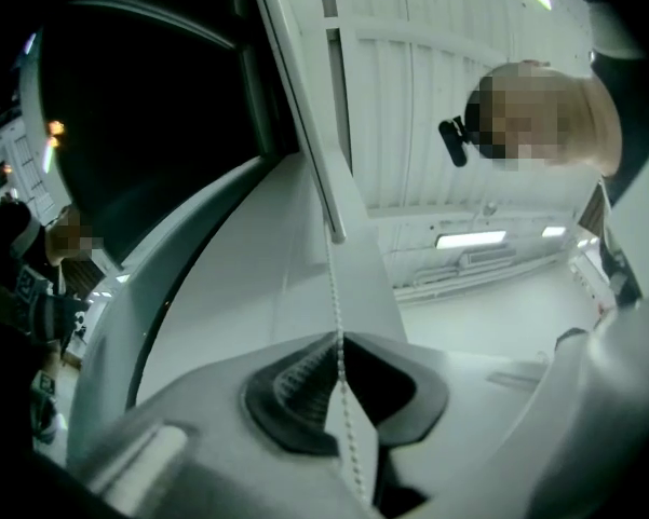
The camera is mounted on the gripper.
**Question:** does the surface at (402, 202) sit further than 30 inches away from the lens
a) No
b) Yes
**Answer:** b

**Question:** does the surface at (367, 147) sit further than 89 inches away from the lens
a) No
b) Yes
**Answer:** a

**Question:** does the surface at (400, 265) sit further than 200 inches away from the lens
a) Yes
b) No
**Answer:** b

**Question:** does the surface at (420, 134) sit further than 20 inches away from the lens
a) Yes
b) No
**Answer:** a

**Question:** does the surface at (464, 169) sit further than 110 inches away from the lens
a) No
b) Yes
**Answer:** a

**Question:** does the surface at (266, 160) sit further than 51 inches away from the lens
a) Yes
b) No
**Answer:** b

